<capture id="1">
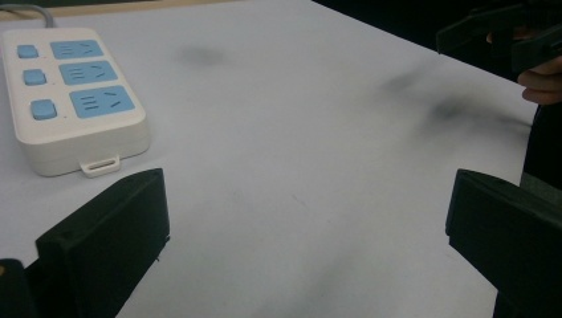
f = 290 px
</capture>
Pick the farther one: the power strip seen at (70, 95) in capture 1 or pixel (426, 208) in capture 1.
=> Pixel (426, 208) in capture 1.
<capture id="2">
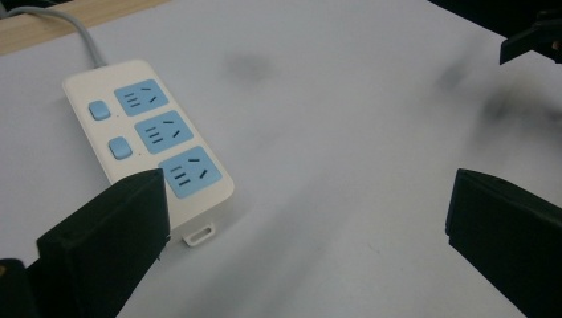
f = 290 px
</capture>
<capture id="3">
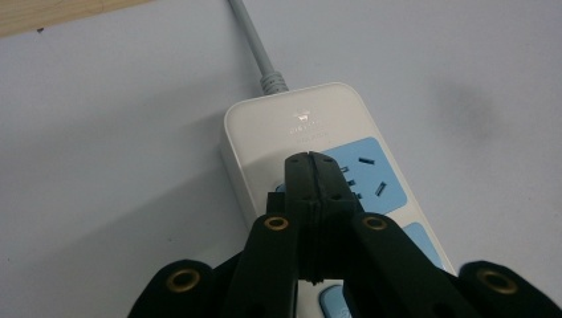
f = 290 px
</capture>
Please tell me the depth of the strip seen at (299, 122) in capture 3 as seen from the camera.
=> About 5.0 in.
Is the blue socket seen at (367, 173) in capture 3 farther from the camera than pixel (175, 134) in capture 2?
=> No.
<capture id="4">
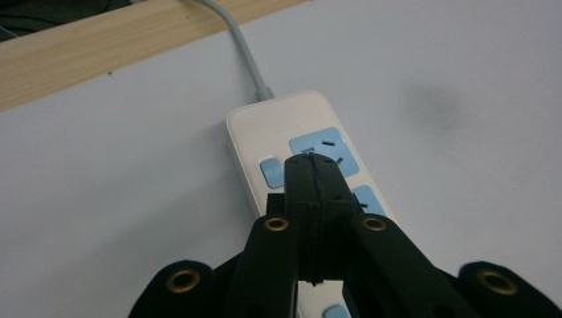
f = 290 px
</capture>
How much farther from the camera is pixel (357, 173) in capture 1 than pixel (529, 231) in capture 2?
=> 7.0 in.
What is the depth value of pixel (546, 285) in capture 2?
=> About 2.4 in.
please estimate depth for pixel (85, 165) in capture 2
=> About 8.9 in.
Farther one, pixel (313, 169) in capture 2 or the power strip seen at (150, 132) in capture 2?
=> Pixel (313, 169) in capture 2.
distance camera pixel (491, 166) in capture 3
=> About 7.3 in.
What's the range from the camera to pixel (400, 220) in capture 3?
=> About 4.7 in.
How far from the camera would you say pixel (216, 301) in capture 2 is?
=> About 7.4 in.
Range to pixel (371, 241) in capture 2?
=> About 9.1 in.
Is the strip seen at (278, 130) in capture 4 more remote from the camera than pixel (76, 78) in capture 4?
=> No.
